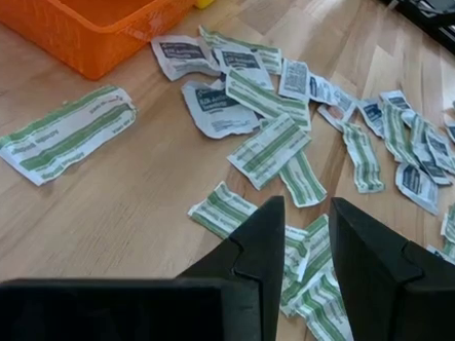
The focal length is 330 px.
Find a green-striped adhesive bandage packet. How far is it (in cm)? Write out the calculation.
Pixel: (61, 139)
Endpoints: (11, 166), (132, 104)
Apparent size = √((132 − 11)² + (166 − 104)²) = 136 px
True size ≈ 8.2 cm
Distance = focal length × true size ÷ apparent size = 330 × 8.2 ÷ 136 = 19.9 cm
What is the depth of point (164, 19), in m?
0.265
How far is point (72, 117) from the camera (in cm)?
21.1
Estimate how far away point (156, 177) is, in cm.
21.7
